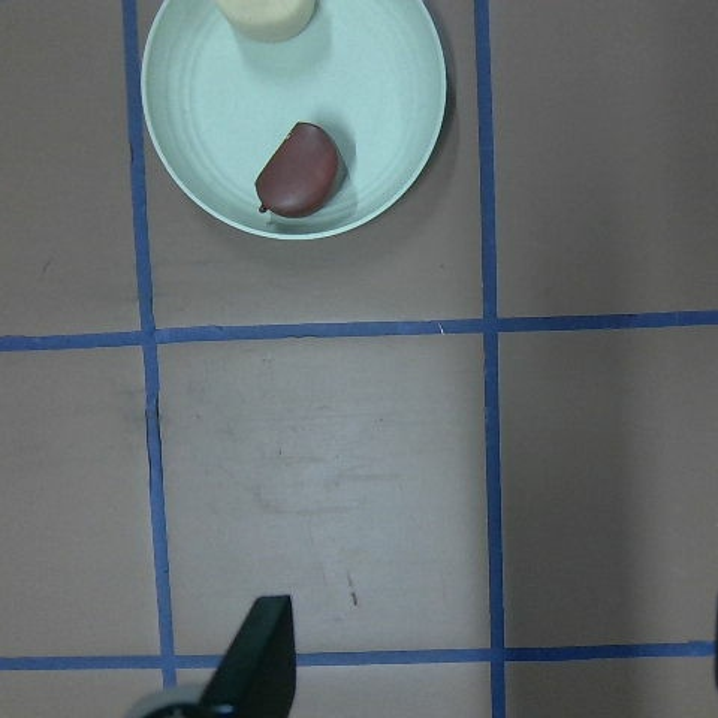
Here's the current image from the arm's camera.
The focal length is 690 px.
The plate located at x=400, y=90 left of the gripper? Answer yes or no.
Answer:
yes
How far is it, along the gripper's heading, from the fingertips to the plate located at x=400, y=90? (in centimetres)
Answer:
Roughly 33.3 cm.
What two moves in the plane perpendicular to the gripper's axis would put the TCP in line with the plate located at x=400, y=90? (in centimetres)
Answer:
Left 4.4 cm, then up 20.8 cm.
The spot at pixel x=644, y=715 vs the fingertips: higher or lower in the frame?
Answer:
Lower.
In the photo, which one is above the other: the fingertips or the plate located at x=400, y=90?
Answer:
The plate located at x=400, y=90.
